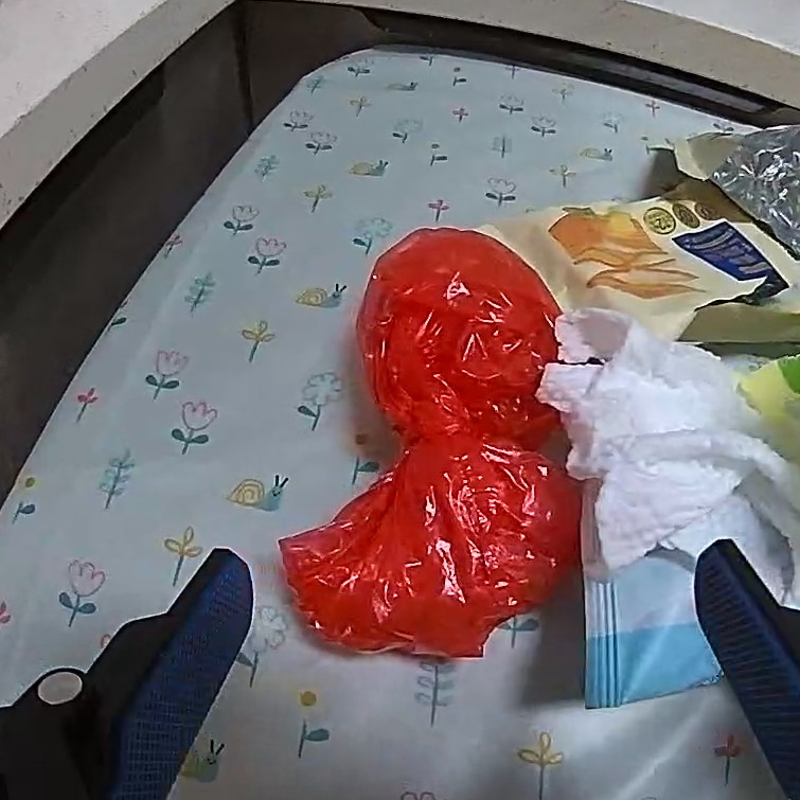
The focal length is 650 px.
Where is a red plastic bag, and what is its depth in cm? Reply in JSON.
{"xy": [463, 535], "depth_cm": 17.3}
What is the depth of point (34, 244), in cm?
26.7
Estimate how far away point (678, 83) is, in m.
0.41
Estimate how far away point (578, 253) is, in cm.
26.6
